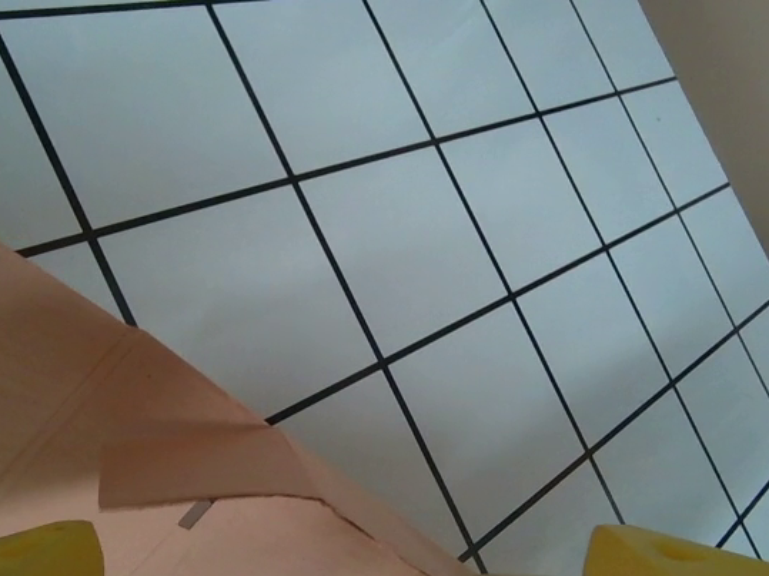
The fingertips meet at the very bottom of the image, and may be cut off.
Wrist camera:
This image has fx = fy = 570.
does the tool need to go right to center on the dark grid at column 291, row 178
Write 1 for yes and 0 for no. 0
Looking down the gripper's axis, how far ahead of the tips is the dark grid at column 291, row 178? 8.4 in.
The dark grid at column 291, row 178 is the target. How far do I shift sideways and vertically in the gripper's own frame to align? Left 0.9 in, up 0.9 in.
